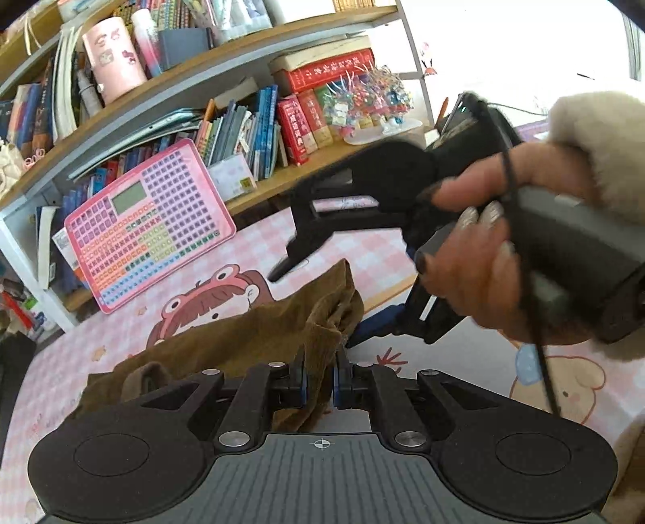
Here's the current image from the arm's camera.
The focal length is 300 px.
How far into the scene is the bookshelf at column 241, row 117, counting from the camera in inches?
20.1 inches
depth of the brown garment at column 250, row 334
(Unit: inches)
10.4 inches
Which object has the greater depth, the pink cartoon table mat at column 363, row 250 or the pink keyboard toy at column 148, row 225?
The pink keyboard toy
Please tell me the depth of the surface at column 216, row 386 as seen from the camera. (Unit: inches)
3.4 inches
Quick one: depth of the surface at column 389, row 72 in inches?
20.4 inches
